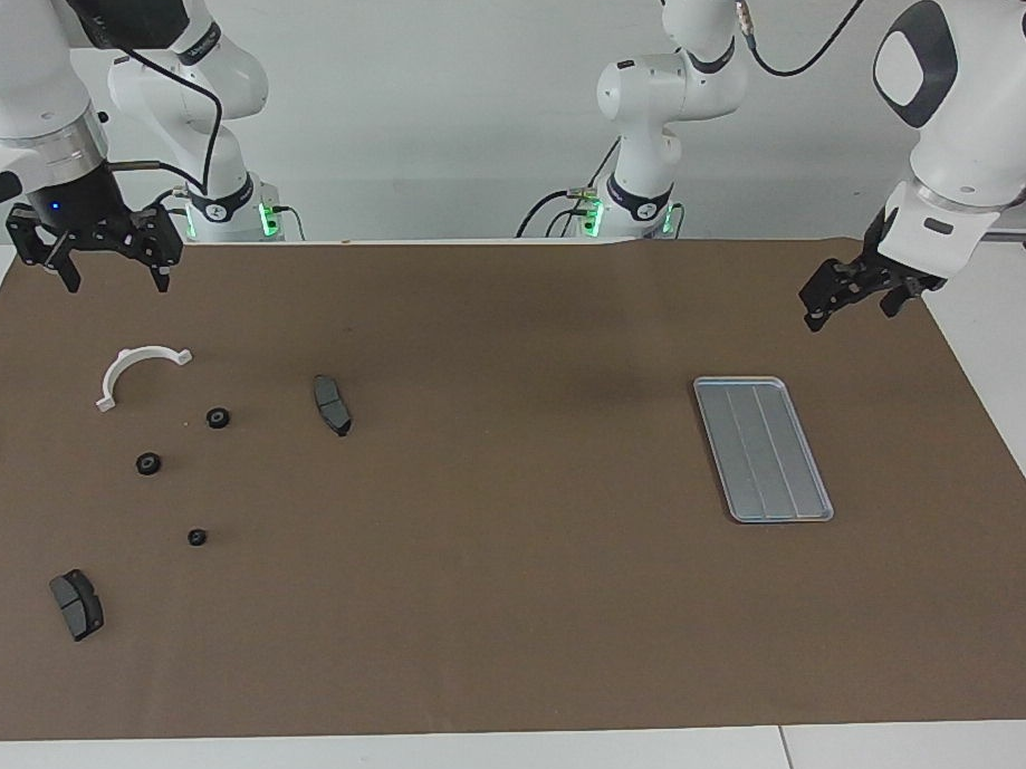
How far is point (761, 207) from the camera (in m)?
2.049
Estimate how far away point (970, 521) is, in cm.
94.7
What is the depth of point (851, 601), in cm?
87.9
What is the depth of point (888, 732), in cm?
79.2
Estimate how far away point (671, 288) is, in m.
1.181
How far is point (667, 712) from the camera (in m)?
0.794
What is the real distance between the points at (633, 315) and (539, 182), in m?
0.907
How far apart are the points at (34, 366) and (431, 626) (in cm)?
73.6
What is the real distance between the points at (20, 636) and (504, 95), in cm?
149.9
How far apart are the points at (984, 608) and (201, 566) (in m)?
1.008
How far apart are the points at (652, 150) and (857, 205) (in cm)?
122.7
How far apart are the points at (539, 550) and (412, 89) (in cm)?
123.2
